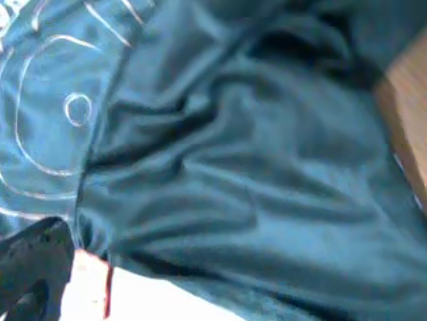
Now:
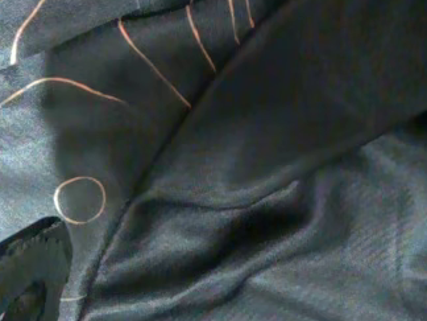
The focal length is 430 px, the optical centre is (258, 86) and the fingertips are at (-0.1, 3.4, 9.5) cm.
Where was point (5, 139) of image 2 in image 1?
[38, 74]
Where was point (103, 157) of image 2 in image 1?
[88, 82]
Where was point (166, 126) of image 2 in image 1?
[119, 60]
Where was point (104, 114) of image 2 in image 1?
[86, 55]
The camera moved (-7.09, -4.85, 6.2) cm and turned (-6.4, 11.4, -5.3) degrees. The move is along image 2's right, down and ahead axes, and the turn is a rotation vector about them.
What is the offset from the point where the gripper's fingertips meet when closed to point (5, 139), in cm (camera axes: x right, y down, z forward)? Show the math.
Match in image 1: (38, 74)
Lens distortion: small
Corrected for the turn = (38, 74) rotated by (6.4, -11.4, 5.3) degrees = (-83, -7)
Parallax in y = -7 - 139 = -146 px
Pixels from centre = -7 - 86 = -93 px
Depth = (focal length * move down - pixels from centre * move ahead) / parallax = (430 * (-4.85) - (-93) * 6.2) / (-146) = (-2085.5 - (-576.6)) / (-146) = -1508.9 / (-146) = 10.3 cm
Right of the camera = (x - centre x) * depth / focal length = (5 - 258) * 10.3 / 430 = -6.1 cm
Down from the camera = (y - centre y) * depth / focal length = (139 - 86) * 10.3 / 430 = 1.3 cm
From the fingertips = (right, down, depth) - fingertips = (-6.1, 1.3, 10.3) - (-0.1, 3.4, 9.5) = (-6.0, -2.1, 0.8) cm
Would closing now pinch that exact spot? no
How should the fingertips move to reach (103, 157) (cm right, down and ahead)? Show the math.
Match in image 1: (88, 82)
Lens distortion: small
Corrected for the turn = (88, 82) rotated by (6.4, -11.4, 5.3) degrees = (-20, 9)
Parallax in y = 9 - 157 = -148 px
Pixels from centre = 9 - 86 = -77 px
Depth = (focal length * move down - pixels from centre * move ahead) / parallax = (430 * (-4.85) - (-77) * 6.2) / (-148) = (-2085.5 - (-477.4)) / (-148) = -1608.1 / (-148) = 10.9 cm
Right of the camera = (x - centre x) * depth / focal length = (103 - 258) * 10.9 / 430 = -3.9 cm
Down from the camera = (y - centre y) * depth / focal length = (157 - 86) * 10.9 / 430 = 1.8 cm
From the fingertips = (right, down, depth) - fingertips = (-3.9, 1.8, 10.9) - (-0.1, 3.4, 9.5) = (-3.8, -1.6, 1.4) cm
Would closing now pinch that exact spot? no
